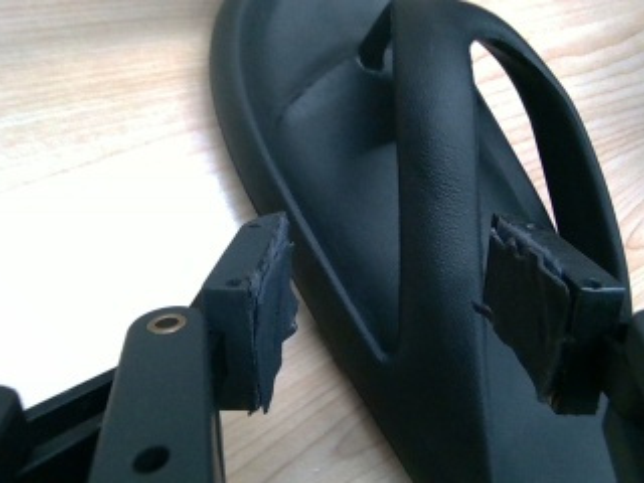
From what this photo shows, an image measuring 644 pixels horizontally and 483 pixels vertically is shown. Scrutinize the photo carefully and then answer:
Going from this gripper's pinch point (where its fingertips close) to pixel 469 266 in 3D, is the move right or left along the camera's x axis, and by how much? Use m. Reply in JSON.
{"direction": "right", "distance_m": 0.026}

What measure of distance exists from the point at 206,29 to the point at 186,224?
0.282 feet

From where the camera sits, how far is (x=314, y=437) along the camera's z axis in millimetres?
146

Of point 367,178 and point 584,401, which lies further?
point 367,178

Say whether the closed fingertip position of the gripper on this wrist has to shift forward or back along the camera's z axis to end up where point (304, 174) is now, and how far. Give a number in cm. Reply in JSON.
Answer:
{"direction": "forward", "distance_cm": 4.2}

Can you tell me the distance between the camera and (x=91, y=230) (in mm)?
144

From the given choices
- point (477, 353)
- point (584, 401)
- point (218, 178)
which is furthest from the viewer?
point (218, 178)

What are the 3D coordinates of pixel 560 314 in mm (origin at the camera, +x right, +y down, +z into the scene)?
(42, 13, 75)

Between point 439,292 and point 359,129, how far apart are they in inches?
3.12

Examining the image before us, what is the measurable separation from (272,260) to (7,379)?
9.3 cm

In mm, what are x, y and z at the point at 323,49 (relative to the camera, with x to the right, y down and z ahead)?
(1, -78, 177)

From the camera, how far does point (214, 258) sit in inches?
6.05

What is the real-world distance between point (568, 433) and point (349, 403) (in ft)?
0.302

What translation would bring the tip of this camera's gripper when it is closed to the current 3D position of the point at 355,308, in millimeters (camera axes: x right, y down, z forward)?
(-6, 15, 24)

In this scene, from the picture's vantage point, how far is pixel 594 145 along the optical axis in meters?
0.237

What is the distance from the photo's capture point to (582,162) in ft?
0.506

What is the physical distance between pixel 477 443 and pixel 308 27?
0.163 meters

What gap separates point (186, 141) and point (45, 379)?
0.089 meters

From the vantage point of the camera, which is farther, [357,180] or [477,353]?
[357,180]

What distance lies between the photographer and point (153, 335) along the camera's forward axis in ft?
0.225

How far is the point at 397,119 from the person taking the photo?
0.134m

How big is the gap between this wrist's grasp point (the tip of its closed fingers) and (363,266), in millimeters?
32

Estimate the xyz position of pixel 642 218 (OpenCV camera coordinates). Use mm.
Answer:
(178, -13, 232)

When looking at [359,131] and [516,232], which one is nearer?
[516,232]

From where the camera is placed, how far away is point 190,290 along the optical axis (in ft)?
0.485

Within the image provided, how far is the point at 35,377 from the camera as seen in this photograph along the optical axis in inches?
5.03

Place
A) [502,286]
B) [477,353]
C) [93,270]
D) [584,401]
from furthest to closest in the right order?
[93,270] → [477,353] → [502,286] → [584,401]
